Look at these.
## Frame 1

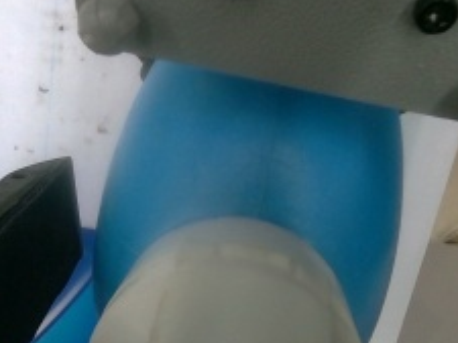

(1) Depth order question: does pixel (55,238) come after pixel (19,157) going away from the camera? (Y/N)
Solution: N
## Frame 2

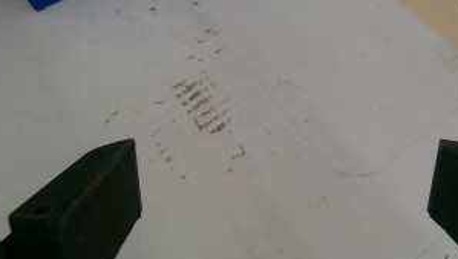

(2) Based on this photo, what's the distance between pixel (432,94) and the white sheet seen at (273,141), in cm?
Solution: 17.1 cm
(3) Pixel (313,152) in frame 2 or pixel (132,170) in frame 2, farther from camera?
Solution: Pixel (313,152) in frame 2
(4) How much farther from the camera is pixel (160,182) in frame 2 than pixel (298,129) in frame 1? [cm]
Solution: 19.7 cm
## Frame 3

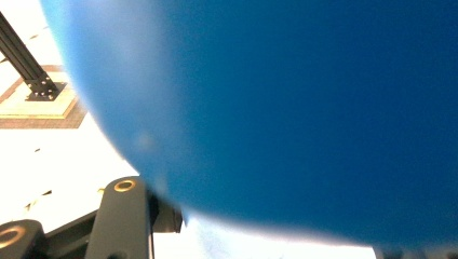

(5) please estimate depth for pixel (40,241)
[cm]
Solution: 6.3 cm
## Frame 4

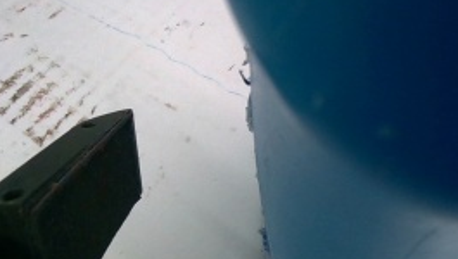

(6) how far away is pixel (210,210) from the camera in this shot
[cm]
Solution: 16.9 cm
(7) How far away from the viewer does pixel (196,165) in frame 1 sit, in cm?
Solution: 10.5 cm
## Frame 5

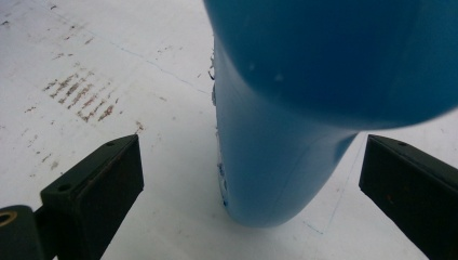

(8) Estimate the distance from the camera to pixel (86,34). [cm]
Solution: 24.3 cm
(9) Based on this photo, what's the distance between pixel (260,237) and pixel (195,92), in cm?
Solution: 12.5 cm
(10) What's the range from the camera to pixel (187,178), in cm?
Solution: 17.0 cm
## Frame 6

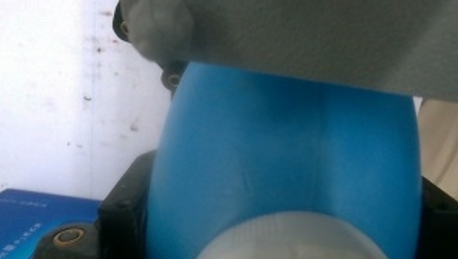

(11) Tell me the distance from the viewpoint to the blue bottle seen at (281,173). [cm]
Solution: 7.0 cm
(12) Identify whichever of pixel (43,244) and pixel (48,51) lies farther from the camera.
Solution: Pixel (48,51)
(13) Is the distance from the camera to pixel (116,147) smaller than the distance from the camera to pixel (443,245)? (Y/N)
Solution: N
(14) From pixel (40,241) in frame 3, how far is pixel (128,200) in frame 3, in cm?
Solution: 2.3 cm
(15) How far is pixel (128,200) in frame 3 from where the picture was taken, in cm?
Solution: 7.3 cm
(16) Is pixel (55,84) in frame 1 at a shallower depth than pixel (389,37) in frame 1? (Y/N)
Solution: N
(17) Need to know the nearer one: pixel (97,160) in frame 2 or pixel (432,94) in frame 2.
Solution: Pixel (97,160) in frame 2
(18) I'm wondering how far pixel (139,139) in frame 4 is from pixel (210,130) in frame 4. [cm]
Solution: 3.5 cm
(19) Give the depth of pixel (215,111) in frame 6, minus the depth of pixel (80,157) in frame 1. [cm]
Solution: -25.9 cm
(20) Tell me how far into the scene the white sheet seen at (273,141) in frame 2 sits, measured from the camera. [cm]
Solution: 31.0 cm
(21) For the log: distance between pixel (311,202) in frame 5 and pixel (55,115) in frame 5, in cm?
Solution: 21.6 cm
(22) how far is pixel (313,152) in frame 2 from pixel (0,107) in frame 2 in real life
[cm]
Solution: 31.4 cm
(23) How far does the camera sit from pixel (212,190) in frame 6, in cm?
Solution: 7.1 cm
